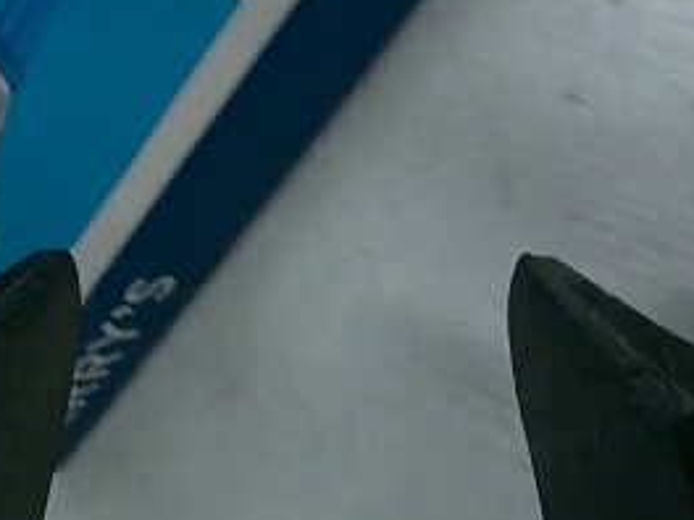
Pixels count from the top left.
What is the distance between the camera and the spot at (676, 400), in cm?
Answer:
I'd say 9.3 centimetres.
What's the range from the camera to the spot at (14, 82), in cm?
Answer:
Roughly 23.5 centimetres from the viewpoint.
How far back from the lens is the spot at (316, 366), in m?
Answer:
Somewhere near 0.228 metres.
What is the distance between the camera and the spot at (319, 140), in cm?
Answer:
Close to 22.4 centimetres.
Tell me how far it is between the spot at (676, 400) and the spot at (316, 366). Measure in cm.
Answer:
It's about 14.0 centimetres.
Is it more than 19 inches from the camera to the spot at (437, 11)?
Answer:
no
